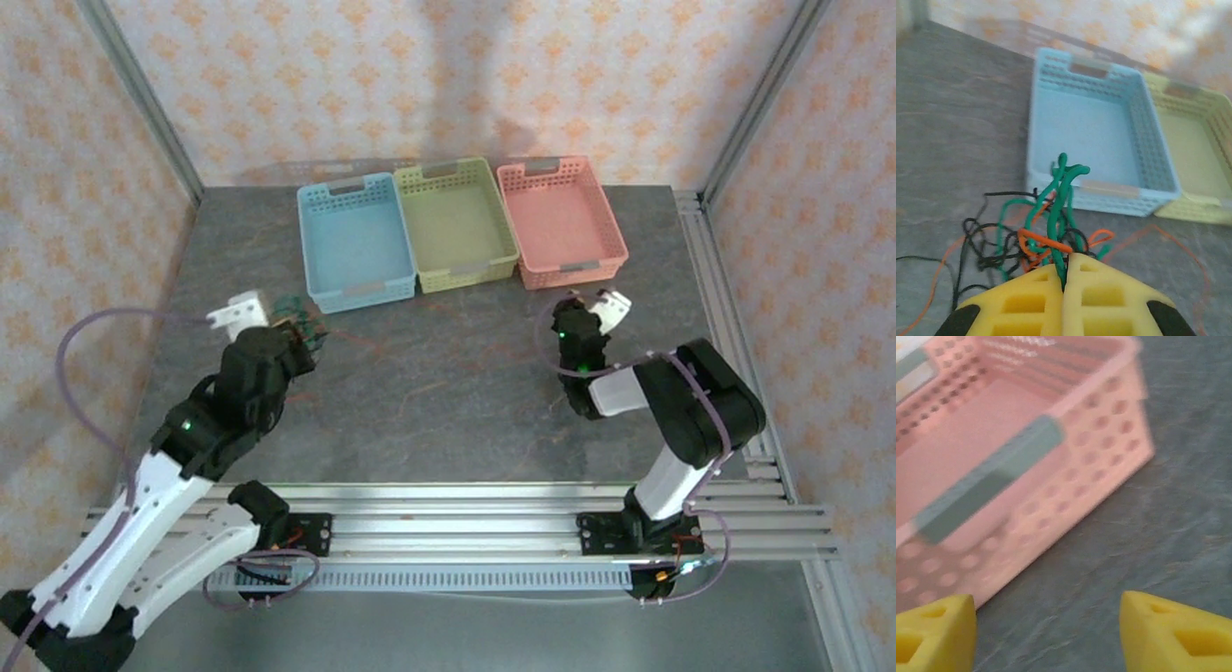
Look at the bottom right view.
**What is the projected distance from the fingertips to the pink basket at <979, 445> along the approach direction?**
25.1 cm

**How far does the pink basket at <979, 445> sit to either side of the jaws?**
6.4 cm to the left

